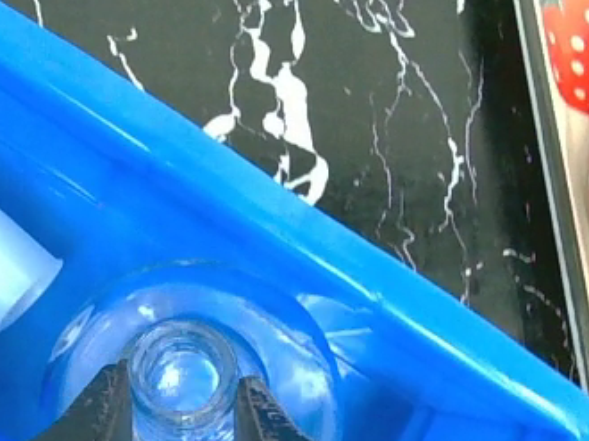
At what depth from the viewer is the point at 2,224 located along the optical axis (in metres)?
0.197

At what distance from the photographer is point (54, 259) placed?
20.7 centimetres

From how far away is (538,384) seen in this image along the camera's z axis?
0.558 ft

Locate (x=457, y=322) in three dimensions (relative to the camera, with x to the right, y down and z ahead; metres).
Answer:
(0.038, 0.024, 0.168)

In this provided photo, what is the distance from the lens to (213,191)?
164 mm

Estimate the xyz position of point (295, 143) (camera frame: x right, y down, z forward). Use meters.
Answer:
(0.000, -0.027, 0.255)

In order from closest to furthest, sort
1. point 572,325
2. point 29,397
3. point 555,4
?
1. point 29,397
2. point 572,325
3. point 555,4

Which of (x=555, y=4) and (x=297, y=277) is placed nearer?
(x=297, y=277)

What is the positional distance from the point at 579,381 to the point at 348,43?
0.148 metres

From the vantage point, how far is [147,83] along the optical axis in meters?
0.242

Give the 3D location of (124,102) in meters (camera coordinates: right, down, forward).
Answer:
(-0.040, -0.027, 0.163)

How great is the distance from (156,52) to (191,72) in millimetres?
14

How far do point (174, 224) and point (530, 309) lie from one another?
146mm

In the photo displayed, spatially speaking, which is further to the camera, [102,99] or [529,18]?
[529,18]

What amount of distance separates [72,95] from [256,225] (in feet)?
0.171

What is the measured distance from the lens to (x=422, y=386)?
8.24 inches

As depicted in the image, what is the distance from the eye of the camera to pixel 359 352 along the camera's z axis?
0.213 m

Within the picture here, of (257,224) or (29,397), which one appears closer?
(257,224)

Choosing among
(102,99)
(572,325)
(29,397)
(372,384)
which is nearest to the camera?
(102,99)

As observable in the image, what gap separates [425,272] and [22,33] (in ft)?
0.532

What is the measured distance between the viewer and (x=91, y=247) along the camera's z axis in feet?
0.727

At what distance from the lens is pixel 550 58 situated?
27.9 centimetres
